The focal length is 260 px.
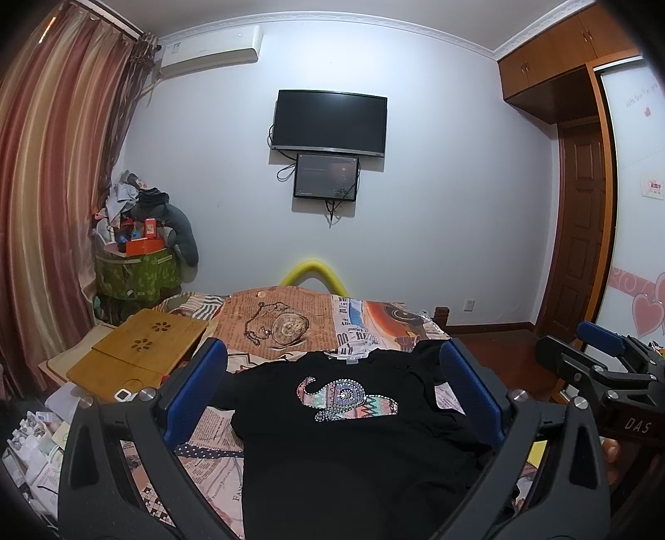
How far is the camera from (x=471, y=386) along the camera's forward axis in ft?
0.270

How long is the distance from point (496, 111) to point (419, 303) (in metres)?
1.723

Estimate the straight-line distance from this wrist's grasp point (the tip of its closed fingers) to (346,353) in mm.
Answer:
558

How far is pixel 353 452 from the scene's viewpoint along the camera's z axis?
30.5 centimetres

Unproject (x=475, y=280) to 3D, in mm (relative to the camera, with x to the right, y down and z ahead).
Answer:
(1130, 97, 1812)

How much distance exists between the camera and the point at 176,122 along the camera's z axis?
4.644 ft

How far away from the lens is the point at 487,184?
1.623 m

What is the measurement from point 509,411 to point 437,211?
179.7 cm

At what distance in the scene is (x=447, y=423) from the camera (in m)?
0.345

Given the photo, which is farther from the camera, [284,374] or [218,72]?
[218,72]

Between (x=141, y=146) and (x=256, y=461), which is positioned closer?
(x=256, y=461)

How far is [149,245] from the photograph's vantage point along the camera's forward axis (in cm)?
126.4

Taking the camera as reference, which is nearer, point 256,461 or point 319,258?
point 256,461

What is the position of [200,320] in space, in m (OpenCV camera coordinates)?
(-0.501, 0.196, 0.865)

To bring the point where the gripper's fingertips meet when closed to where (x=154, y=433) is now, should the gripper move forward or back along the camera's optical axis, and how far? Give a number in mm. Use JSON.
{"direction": "back", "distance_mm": 82}

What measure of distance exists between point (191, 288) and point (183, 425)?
76.77 inches

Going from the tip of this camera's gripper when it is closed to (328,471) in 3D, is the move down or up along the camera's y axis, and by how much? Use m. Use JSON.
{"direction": "down", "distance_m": 0.241}

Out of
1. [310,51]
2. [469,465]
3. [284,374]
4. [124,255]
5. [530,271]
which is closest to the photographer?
[469,465]

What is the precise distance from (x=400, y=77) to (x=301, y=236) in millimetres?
1366

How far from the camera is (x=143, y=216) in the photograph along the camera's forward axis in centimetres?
130.4

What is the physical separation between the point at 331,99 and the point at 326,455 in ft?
5.709

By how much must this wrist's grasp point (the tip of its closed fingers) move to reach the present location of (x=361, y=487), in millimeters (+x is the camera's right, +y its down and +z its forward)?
(37, 248, 107)

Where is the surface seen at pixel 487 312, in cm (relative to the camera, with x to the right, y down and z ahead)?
(133.3, 37.8, 189.7)

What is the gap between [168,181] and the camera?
1517 millimetres

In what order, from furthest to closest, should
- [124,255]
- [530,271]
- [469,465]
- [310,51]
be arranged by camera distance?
1. [530,271]
2. [310,51]
3. [124,255]
4. [469,465]

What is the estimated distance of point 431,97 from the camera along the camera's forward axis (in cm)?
145.0

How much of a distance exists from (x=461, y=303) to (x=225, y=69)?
2.590 meters
